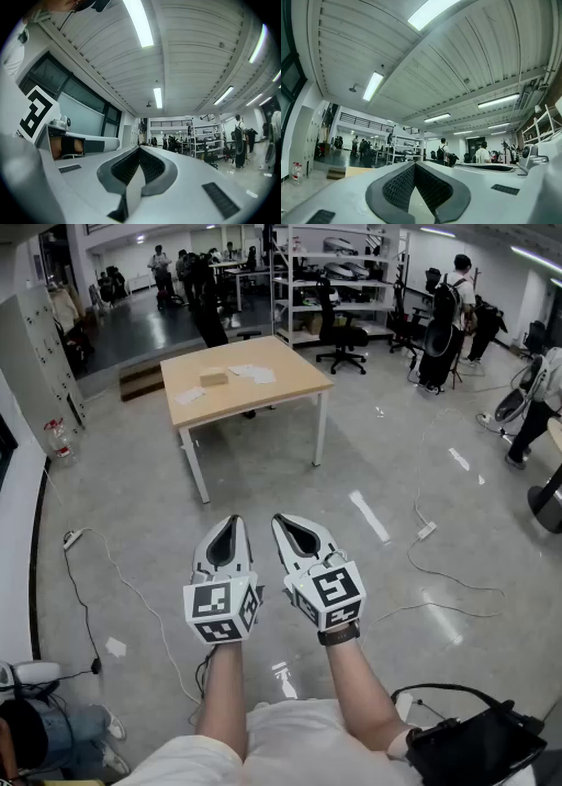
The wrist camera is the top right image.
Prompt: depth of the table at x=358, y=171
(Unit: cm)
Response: approximately 107.8 cm

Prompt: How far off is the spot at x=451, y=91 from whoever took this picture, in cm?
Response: approximately 233.6 cm

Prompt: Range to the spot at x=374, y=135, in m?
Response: approximately 5.530 m

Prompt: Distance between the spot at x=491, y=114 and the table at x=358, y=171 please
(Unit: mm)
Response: approximately 4700 mm

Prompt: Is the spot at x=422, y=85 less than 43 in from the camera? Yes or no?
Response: no

